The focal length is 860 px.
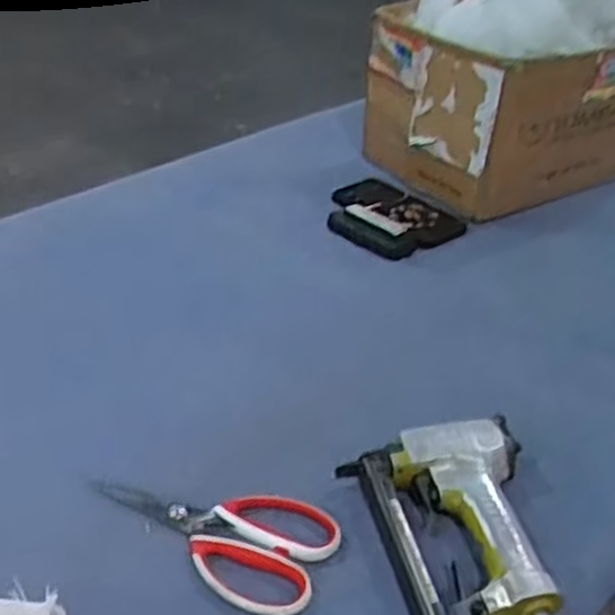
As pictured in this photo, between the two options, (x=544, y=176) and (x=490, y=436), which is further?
(x=544, y=176)

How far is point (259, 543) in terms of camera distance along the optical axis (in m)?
0.601

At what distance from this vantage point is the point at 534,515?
0.657 m

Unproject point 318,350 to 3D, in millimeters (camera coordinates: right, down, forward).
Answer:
(10, 42, 820)

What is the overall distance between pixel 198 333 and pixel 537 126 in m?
0.464

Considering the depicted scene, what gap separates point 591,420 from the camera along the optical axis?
0.704 meters

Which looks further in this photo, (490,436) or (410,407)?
(410,407)

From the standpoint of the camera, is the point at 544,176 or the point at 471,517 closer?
the point at 471,517

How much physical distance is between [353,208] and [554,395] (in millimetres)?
370

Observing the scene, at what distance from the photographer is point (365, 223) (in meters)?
0.981

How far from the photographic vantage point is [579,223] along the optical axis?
1.043 metres

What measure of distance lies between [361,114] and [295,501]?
698 millimetres

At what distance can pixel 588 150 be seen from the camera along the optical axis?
1066mm

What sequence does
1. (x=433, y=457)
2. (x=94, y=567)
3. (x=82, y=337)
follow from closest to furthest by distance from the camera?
(x=94, y=567)
(x=433, y=457)
(x=82, y=337)

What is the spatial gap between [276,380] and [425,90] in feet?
1.408

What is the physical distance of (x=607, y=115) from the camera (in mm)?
1043

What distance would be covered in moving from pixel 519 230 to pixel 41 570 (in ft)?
2.242

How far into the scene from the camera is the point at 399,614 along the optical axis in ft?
1.866

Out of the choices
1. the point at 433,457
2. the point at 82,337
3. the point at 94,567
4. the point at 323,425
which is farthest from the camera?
the point at 82,337

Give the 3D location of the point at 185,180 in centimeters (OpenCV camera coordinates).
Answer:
(-14.5, -15.0, 102.0)

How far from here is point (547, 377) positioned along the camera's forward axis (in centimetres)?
76.2

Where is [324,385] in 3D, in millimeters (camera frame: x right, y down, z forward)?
(16, 72, 781)

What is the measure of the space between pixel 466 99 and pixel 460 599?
59.2cm
